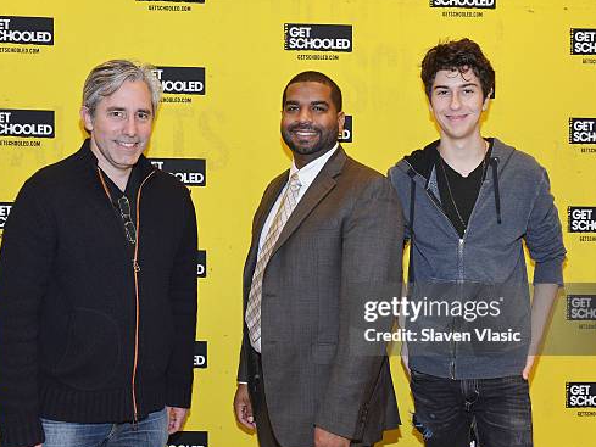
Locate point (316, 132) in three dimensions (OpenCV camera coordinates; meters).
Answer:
(0.05, -0.27, 2.32)

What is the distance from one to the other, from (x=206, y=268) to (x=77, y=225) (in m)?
1.36

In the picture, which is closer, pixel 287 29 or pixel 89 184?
pixel 89 184

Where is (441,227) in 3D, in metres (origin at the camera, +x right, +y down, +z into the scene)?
(0.41, 0.01, 2.27)

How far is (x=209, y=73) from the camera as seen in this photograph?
3.28 m

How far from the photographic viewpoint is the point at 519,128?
3.37 metres

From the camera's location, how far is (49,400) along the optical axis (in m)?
1.99

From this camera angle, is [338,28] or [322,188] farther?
[338,28]

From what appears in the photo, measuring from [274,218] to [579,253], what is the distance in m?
1.65

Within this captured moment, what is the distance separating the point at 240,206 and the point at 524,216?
1.36 meters

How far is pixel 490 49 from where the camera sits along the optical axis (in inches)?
133

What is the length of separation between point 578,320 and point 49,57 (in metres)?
2.51

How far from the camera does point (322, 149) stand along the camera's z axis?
7.69ft

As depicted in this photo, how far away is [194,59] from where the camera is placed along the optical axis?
10.7ft

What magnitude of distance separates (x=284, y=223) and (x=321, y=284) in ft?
0.75

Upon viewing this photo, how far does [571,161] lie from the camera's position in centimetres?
340

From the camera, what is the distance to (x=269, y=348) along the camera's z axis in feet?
7.26

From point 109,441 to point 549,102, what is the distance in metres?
2.31

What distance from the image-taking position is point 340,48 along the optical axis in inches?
131

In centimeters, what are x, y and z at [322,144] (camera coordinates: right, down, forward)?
(7, -24, 233)

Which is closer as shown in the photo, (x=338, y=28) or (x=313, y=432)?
(x=313, y=432)
